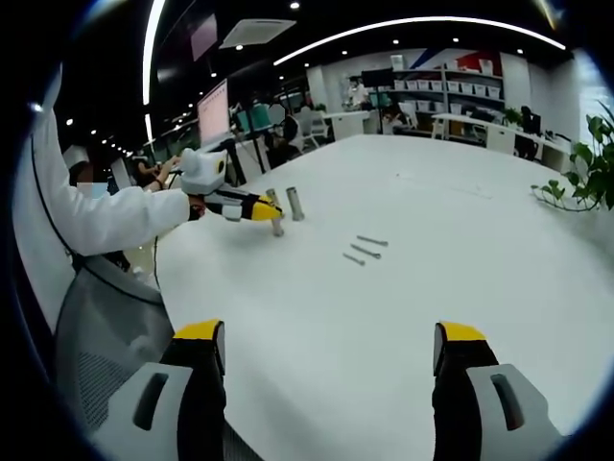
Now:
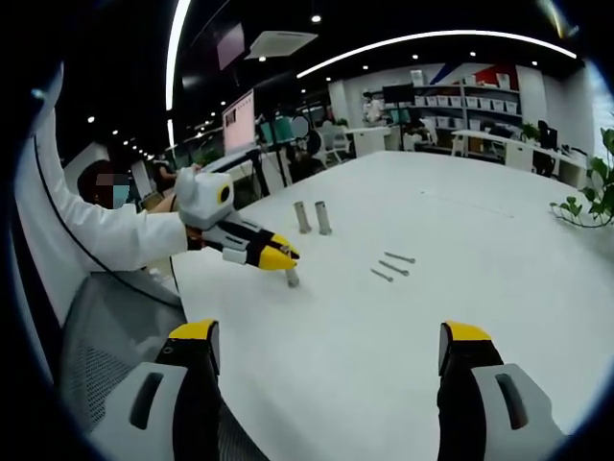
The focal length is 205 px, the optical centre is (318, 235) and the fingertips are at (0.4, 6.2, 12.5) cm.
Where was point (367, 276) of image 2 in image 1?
[340, 261]
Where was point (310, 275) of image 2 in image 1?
[285, 260]
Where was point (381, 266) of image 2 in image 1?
[352, 250]
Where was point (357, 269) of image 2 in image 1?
[331, 253]
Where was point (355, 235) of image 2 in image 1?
[328, 220]
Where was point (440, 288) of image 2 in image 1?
[415, 272]
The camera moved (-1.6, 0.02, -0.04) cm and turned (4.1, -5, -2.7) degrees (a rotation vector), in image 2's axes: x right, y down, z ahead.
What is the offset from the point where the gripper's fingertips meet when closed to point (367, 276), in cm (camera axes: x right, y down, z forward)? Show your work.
Match in image 1: (340, 261)
Lens distortion: too large to triangulate
Depth: about 28.0 cm
Right of the camera: about 6.9 cm
Down from the camera: about 5.8 cm
From the fingertips = (right, down, depth) - fingertips = (6.9, 5.8, 28.0) - (0.4, 6.2, 12.5) = (6.5, -0.4, 15.5) cm
Between the fingers? no
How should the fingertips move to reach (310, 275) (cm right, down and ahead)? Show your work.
Match in image 1: (285, 260)
Lens distortion: small
Without the rotation = (285, 260) rotated by (-4.1, 5, 2.7) degrees = (301, 274)
Parallax in x = 301 - 310 = -9 px, too small to triangulate
Depth: about 30.9 cm
Right of the camera = (x - centre x) * depth / focal length = (310 - 318) * 30.9 / 205 = -1.2 cm
Down from the camera = (y - centre y) * depth / focal length = (275 - 235) * 30.9 / 205 = 6.0 cm
From the fingertips = (right, down, depth) - fingertips = (-1.2, 6.0, 30.9) - (0.4, 6.2, 12.5) = (-1.6, -0.2, 18.4) cm
Between the fingers? no
